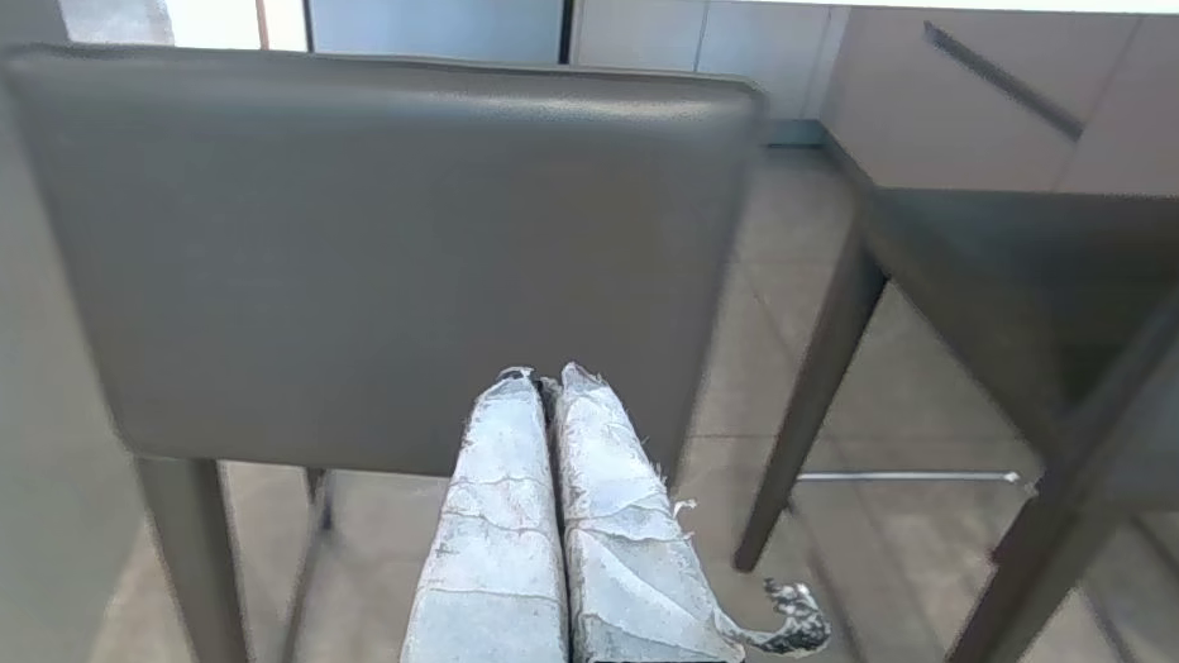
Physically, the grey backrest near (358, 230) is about 13.7in in length.
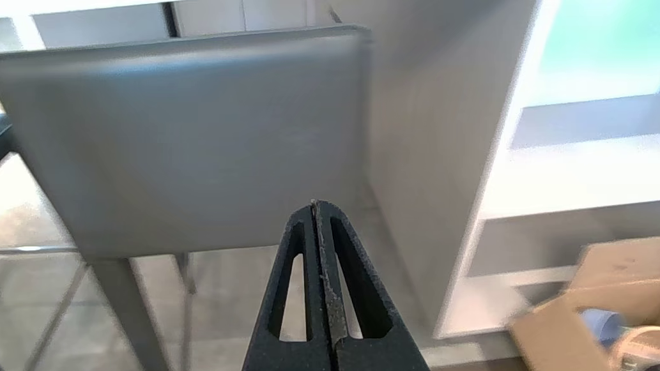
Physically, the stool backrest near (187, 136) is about 14.1in in length.
